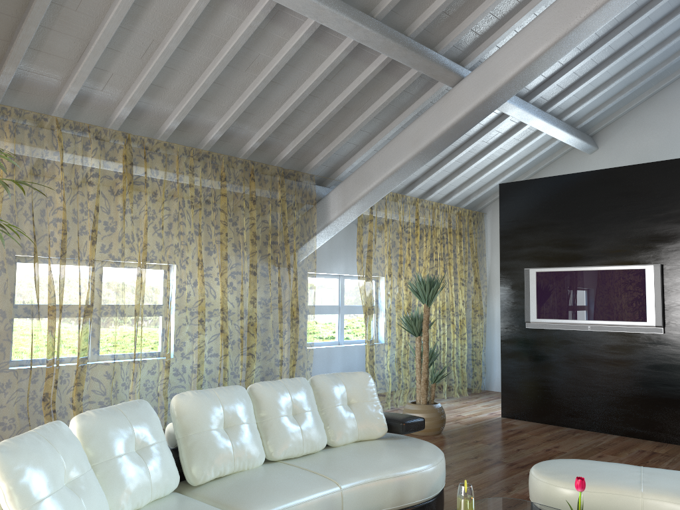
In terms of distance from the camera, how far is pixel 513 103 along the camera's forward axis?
594 centimetres

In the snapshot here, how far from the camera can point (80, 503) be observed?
206 centimetres

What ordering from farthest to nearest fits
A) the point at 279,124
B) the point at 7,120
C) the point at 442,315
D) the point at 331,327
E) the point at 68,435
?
1. the point at 442,315
2. the point at 7,120
3. the point at 331,327
4. the point at 279,124
5. the point at 68,435

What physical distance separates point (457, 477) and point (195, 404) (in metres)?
2.23

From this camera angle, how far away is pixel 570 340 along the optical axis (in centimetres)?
601

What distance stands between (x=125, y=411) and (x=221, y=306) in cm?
1016

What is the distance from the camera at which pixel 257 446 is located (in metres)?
3.02

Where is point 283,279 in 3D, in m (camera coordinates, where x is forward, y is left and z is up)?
(10.96, 1.04, -0.45)

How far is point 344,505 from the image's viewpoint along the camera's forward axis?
9.36 feet

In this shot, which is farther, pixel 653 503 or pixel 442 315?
pixel 442 315

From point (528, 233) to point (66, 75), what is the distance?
185 inches

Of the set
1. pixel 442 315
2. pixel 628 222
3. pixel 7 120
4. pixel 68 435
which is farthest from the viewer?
pixel 442 315

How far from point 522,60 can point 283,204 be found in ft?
38.2

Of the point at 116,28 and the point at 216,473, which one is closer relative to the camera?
the point at 216,473

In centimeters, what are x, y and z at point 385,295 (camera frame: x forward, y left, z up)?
(1215, -94, -83)

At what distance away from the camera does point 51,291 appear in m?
17.0

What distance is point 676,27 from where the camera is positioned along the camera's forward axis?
20.0 ft

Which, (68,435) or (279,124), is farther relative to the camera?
(279,124)

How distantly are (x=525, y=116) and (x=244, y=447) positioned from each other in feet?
15.6

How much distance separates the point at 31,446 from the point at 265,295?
8864 millimetres

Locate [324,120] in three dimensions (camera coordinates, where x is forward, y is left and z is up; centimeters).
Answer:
(549, 15, 125)

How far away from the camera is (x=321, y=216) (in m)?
6.34

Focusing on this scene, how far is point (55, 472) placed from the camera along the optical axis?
201cm
